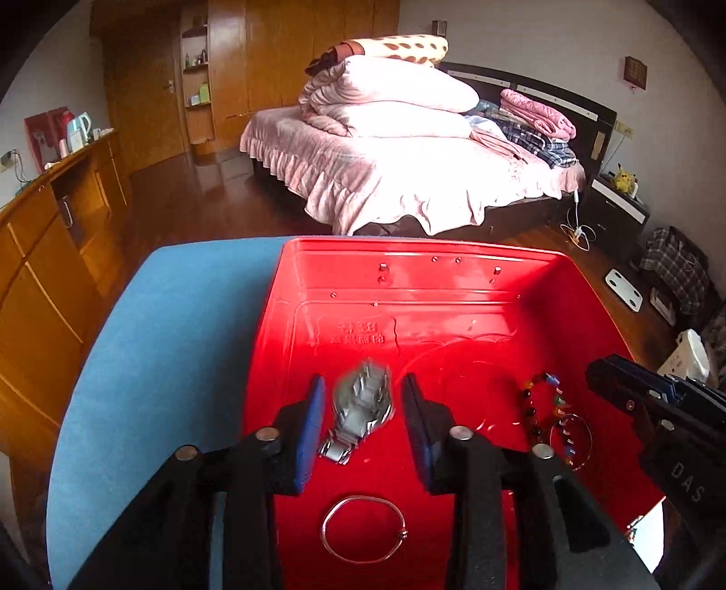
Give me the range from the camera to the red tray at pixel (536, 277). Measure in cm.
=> 22.6 cm
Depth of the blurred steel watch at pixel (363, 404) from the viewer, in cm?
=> 11.2 cm
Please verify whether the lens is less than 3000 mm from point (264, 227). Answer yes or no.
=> yes
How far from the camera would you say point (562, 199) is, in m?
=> 1.346 m
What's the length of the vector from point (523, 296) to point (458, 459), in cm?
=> 22.6 cm
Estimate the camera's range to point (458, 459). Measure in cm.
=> 6.8 cm
